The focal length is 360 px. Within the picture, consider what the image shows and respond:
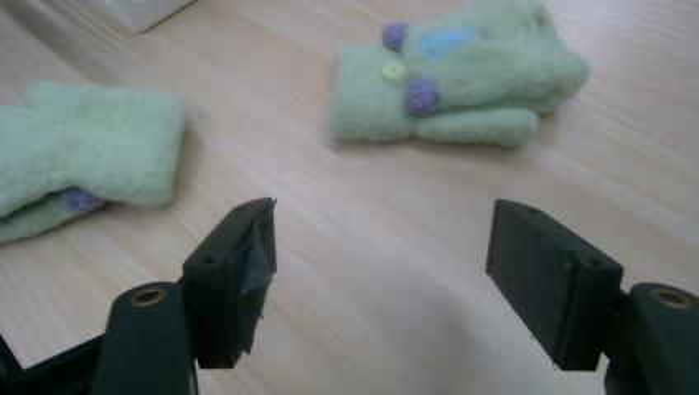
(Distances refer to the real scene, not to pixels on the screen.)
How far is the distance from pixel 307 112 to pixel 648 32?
0.621 feet

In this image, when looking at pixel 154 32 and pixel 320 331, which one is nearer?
pixel 320 331

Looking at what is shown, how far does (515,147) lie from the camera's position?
0.528 ft

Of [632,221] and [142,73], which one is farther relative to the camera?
[142,73]

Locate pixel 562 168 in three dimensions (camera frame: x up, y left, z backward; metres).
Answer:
(0.012, -0.093, -0.154)

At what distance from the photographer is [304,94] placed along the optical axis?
7.38 inches

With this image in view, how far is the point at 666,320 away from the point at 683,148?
14.3 cm

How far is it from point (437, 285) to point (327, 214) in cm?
5.3

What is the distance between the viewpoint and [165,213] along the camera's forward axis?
0.518 ft

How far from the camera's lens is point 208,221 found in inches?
6.07

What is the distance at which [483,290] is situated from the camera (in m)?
0.132

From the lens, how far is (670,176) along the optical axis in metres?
0.149

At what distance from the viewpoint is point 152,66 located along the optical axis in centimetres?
20.8

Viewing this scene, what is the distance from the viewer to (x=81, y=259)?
150mm

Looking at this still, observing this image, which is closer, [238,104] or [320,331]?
[320,331]

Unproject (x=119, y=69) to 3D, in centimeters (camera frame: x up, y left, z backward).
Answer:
(7.5, 13.5, -20.9)

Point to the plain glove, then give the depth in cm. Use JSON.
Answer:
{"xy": [84, 152], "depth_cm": 14.6}

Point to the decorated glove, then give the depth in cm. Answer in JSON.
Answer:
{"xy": [457, 78], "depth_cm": 15.1}

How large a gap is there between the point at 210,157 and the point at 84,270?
0.070 meters
